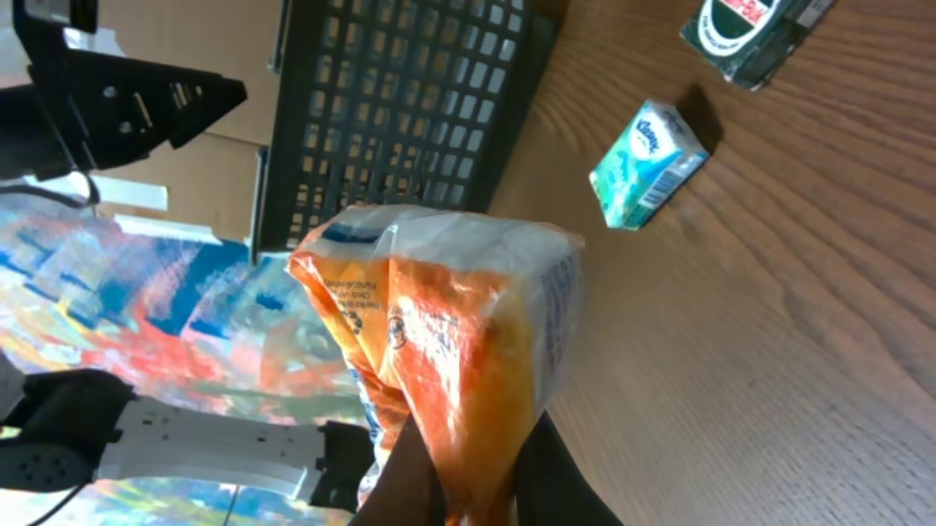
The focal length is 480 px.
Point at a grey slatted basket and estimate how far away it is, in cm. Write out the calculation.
Position in the image: (411, 73)
Endpoints: (275, 130), (518, 130)
Size in the image = 518 - 275 = 243 px
Actual size: about 27.2 cm
Depth = focal length * actual size / size in the image = 480 * 27.2 / 243 = 53.7 cm
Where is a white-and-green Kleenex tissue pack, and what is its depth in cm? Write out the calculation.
Position in the image: (658, 154)
Endpoints: (601, 208), (685, 122)
Size in the image = sqrt((685 - 601)^2 + (208 - 122)^2) = 120 px
Actual size: about 7.5 cm
Depth = focal length * actual size / size in the image = 480 * 7.5 / 120 = 30.0 cm
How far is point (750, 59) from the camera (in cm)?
24.8
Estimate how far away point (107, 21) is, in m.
0.739
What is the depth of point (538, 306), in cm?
7.4
